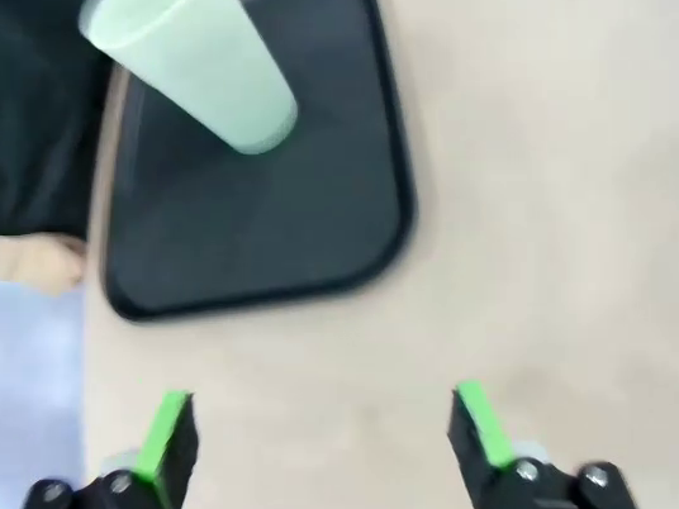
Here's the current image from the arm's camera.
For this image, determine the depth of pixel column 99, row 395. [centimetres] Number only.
33.8
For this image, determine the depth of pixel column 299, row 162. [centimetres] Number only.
33.7
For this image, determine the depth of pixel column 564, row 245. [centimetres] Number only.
26.4
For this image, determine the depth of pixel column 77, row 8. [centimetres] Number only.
44.7
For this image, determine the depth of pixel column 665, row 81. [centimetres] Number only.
27.0
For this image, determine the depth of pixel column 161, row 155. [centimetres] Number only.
38.6
